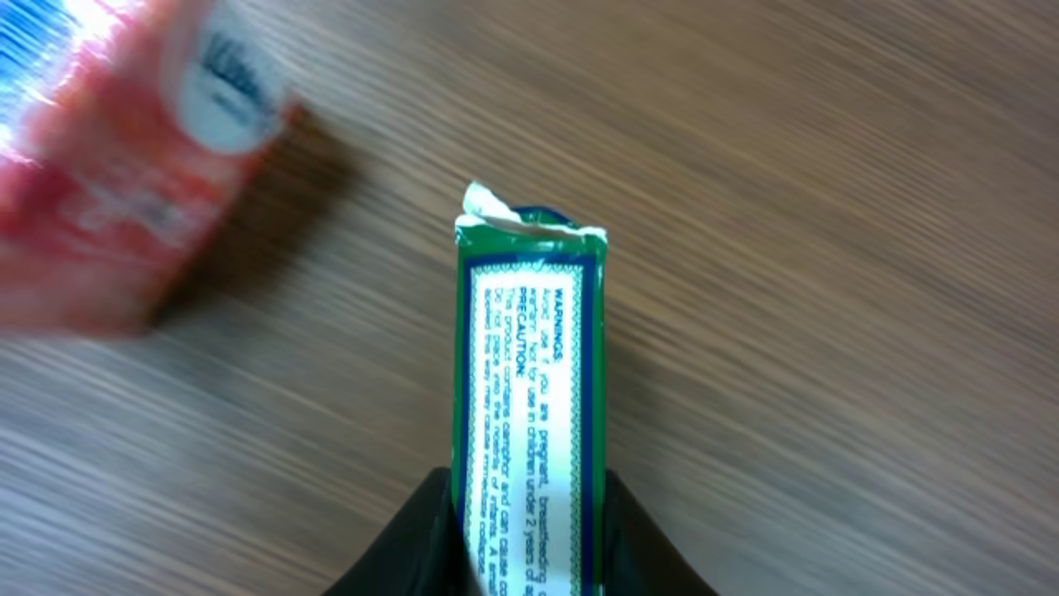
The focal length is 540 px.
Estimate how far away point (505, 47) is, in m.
0.142
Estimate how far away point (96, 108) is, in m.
0.083
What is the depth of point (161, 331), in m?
0.128
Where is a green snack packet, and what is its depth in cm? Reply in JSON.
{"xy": [531, 350], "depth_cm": 7.7}
